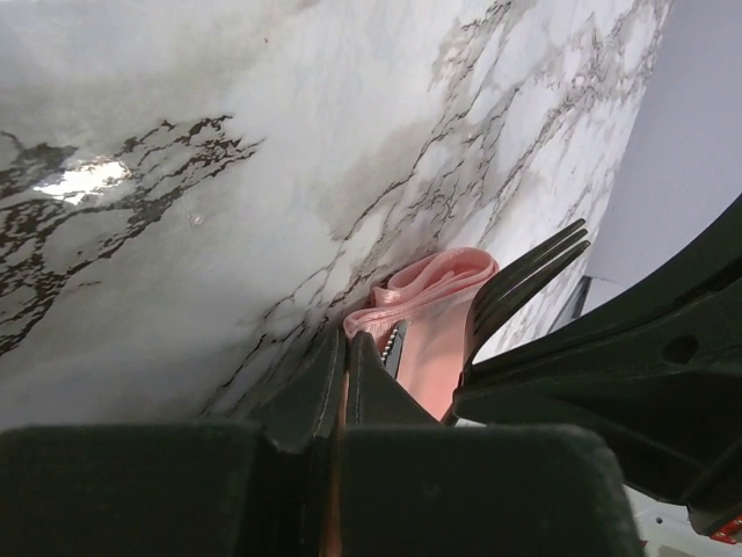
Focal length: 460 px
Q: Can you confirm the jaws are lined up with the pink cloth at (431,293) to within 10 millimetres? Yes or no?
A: No.
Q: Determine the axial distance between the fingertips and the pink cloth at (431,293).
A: Roughly 26 millimetres.
